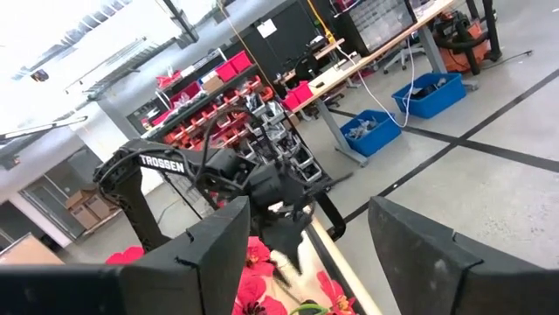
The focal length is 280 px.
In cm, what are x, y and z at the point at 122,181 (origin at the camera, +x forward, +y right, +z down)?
(54.8, -31.0, 4.4)

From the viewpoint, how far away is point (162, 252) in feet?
0.208

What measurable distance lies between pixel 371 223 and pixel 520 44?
3548mm

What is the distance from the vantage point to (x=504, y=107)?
2024 mm

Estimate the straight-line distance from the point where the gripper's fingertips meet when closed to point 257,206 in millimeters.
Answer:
367

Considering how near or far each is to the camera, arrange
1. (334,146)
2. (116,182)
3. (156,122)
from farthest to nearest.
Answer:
(334,146) > (156,122) > (116,182)

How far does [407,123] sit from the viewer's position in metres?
2.655

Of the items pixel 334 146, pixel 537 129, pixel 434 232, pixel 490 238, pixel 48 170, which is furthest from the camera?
pixel 48 170

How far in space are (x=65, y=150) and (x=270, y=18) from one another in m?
4.166

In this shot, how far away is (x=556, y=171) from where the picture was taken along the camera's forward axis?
1369mm

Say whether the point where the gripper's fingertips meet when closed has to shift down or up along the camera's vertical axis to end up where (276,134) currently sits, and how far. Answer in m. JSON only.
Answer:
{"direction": "up", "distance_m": 0.218}

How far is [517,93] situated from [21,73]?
5.251m

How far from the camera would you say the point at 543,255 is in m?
1.108

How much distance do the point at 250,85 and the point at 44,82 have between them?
3520 mm

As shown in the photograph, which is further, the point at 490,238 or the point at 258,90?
the point at 258,90

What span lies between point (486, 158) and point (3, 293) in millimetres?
2124

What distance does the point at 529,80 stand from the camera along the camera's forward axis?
2104 millimetres

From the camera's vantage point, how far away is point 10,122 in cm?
406.2

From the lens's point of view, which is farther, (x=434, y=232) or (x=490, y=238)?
(x=490, y=238)

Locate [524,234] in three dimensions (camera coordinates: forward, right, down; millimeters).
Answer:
(1219, 1070, 329)

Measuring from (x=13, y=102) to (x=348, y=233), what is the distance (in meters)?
4.711

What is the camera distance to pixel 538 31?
103.40 inches

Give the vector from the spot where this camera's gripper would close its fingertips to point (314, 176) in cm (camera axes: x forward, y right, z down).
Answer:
(232.1, 27.7, 13.2)

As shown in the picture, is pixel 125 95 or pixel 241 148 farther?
pixel 125 95

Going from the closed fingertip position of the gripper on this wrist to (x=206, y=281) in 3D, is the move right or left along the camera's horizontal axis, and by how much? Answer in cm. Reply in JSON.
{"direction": "left", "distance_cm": 2.7}

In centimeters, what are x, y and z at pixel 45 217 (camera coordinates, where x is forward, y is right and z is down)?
(468.3, -395.8, 98.6)

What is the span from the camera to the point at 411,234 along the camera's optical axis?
7.6cm
